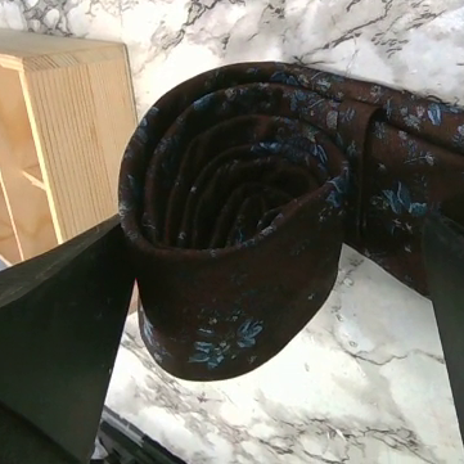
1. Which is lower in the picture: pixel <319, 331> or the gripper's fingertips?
In the picture, pixel <319, 331> appears lower than the gripper's fingertips.
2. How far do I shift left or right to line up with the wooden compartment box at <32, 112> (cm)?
About 12.2 cm left.
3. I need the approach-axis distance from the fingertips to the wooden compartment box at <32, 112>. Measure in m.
Still 0.090 m.
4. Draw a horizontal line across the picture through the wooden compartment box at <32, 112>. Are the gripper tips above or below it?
The gripper tips appear below the wooden compartment box at <32, 112> in the picture.
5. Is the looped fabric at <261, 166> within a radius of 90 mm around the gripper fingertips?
Yep
